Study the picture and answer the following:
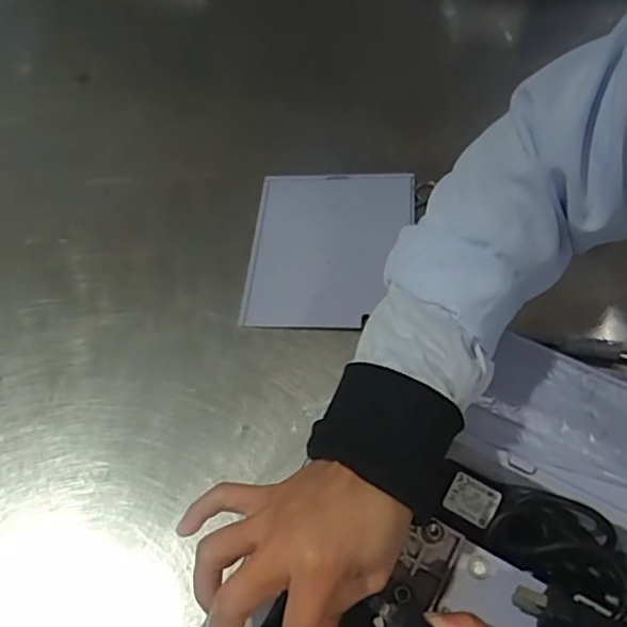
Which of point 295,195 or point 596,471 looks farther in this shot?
point 295,195

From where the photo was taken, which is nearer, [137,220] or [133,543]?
[133,543]

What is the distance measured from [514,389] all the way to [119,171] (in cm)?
54.0

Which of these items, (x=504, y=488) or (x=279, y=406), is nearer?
(x=504, y=488)

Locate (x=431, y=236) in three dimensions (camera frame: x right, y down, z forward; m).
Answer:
(0.069, -0.045, 0.347)

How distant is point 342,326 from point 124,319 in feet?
0.72

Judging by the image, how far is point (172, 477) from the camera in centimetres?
50.8

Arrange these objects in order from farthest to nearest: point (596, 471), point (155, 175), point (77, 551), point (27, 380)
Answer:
point (155, 175)
point (27, 380)
point (77, 551)
point (596, 471)

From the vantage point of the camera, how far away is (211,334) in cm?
58.1

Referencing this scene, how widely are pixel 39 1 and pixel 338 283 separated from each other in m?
0.95

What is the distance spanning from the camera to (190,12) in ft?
4.09

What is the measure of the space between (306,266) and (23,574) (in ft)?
1.20

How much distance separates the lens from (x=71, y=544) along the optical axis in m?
0.48

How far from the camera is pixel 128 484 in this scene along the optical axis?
508mm

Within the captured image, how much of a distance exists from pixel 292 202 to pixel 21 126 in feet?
1.28

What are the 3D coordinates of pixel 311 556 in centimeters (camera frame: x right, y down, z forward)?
(-0.1, 11.3, 27.6)

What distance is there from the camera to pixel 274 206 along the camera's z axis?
0.65 metres

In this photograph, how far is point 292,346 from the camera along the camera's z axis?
569mm

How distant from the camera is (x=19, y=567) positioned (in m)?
0.47

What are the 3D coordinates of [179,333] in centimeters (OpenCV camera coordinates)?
(-13.1, 1.9, 58.4)

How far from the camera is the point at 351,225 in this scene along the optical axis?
0.64 m

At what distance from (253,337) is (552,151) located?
0.34 meters

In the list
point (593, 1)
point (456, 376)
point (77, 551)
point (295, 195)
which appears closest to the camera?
point (456, 376)
